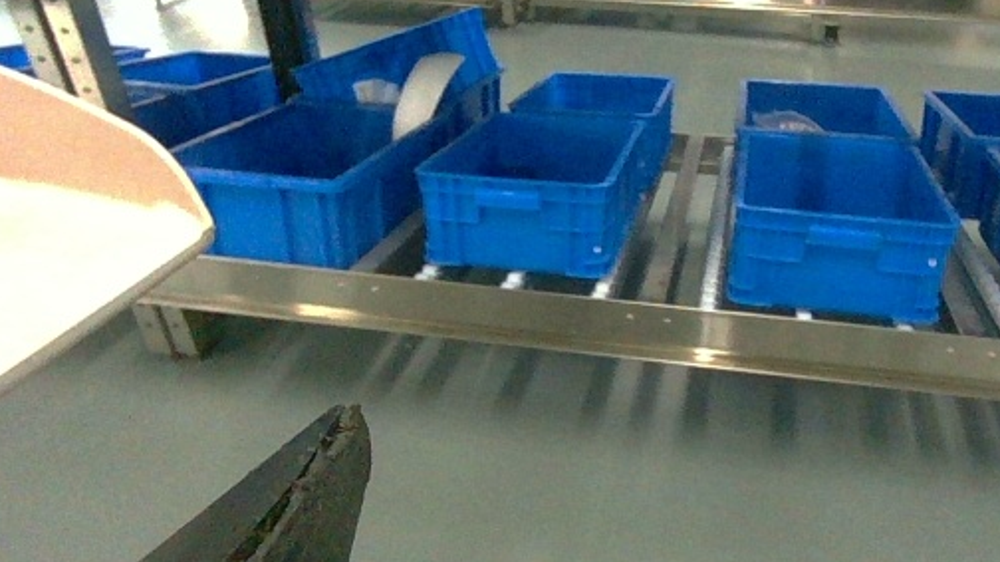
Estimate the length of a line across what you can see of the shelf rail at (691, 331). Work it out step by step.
Physical size ≈ 9.1 cm
Edges: (688, 366), (694, 308)
Size in pixels = √((694 − 688)² + (366 − 308)²) = 58 px
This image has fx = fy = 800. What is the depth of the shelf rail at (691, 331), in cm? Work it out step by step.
Depth = focal length × physical size / size in pixels = 800 × 9.1 / 58 = 125.5 cm
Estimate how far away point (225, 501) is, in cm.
7.7
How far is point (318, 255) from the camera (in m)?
1.266
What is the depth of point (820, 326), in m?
1.156
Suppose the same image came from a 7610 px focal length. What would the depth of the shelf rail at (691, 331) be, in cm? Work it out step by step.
Depth = focal length × physical size / size in pixels = 7610 × 9.1 / 58 = 1194.0 cm
